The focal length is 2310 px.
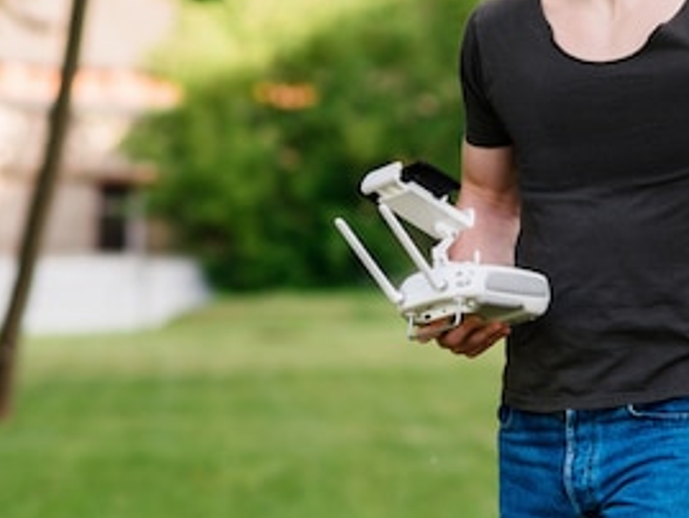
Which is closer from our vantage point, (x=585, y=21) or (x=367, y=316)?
(x=585, y=21)

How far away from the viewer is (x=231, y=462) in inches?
584

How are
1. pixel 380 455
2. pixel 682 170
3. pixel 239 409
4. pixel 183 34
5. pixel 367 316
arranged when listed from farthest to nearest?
pixel 183 34 > pixel 367 316 > pixel 239 409 > pixel 380 455 > pixel 682 170

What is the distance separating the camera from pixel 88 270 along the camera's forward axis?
48700 millimetres

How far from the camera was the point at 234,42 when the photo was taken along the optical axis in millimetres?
51642

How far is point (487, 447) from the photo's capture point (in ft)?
53.0

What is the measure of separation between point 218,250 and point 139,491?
133 feet

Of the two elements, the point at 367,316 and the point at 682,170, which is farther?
the point at 367,316

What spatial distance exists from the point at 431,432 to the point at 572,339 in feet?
43.9

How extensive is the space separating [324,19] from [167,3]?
12094mm

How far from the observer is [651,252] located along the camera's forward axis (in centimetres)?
390

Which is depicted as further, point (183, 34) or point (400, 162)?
point (183, 34)

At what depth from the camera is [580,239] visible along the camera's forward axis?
396 centimetres

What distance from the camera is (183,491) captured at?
536 inches

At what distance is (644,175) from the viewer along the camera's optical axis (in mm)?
3915

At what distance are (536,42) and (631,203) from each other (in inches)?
13.0

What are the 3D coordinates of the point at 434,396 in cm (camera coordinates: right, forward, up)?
(82, 2114, -125)

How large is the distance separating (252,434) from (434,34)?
118ft

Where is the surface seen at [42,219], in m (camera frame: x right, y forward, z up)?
(-2.34, 17.88, 0.31)

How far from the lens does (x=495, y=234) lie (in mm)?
4254

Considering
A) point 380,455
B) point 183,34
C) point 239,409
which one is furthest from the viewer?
point 183,34

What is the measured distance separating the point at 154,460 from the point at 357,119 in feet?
120

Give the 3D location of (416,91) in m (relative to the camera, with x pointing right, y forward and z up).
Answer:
(1.63, 52.37, 3.81)
